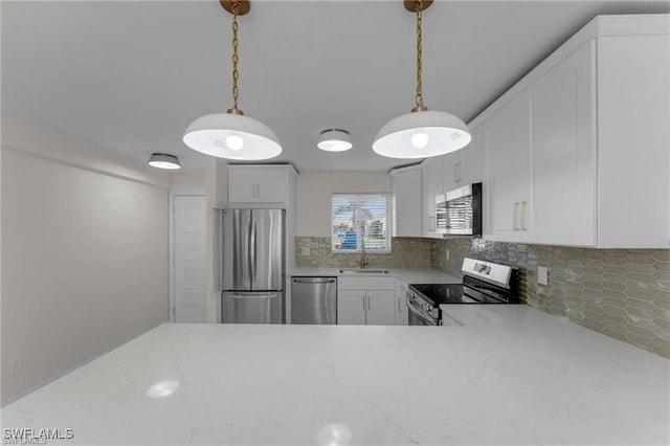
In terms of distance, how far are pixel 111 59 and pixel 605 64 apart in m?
2.31

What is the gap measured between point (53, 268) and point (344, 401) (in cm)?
345

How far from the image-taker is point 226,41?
1.33 metres

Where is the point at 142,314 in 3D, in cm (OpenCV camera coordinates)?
(-274, 131, 397)

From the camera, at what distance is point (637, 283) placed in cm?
128

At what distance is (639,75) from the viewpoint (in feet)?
3.60

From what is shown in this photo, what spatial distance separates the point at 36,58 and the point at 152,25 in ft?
2.67

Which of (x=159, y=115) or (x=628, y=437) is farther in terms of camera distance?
(x=159, y=115)

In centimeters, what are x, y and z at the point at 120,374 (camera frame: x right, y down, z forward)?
(-74, 52, 96)

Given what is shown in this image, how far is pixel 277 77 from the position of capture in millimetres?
1660

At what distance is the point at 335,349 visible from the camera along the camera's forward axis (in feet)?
3.85

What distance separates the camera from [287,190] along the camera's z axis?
3652 mm

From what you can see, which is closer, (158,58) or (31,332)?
(158,58)

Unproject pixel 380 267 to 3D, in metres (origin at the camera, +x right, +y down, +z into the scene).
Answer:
(0.69, 0.67, 4.22)

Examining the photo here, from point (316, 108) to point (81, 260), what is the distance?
3127 millimetres

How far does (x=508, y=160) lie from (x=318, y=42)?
1278mm

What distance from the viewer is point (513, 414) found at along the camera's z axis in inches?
30.1

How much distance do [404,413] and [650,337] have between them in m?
1.28

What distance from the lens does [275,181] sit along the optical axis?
3.65 m

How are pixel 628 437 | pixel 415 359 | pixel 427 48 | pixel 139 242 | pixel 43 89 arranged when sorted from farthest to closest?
pixel 139 242
pixel 43 89
pixel 427 48
pixel 415 359
pixel 628 437

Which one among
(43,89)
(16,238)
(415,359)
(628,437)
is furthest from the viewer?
(16,238)

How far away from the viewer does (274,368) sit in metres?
1.01

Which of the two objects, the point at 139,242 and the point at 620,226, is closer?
the point at 620,226
